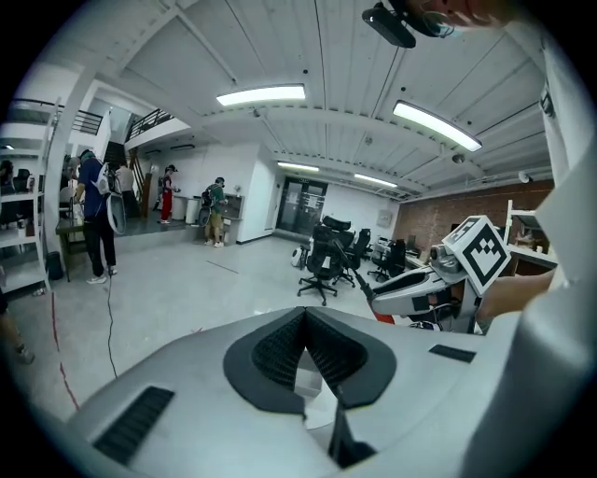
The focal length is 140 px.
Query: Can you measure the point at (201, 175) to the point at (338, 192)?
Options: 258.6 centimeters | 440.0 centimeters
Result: 440.0 centimeters
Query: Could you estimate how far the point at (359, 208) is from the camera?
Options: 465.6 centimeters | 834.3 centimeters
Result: 465.6 centimeters
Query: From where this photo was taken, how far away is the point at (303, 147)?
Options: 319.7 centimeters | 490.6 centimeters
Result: 319.7 centimeters
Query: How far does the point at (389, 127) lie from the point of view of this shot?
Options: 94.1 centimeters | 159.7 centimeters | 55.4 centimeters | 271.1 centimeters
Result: 159.7 centimeters
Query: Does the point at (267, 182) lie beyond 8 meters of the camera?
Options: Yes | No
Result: No
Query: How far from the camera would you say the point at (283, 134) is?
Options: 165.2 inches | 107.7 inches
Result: 107.7 inches
